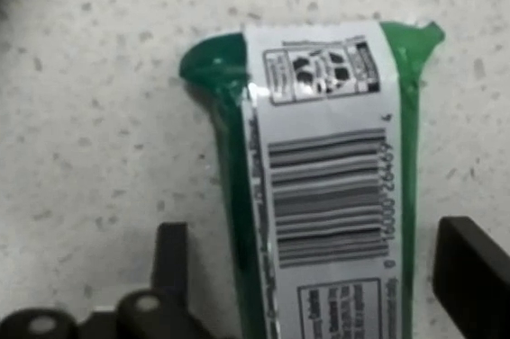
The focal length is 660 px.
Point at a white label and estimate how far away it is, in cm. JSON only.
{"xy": [322, 101], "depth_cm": 13.5}
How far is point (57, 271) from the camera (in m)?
0.178
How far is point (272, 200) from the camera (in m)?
0.144
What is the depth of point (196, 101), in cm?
15.6
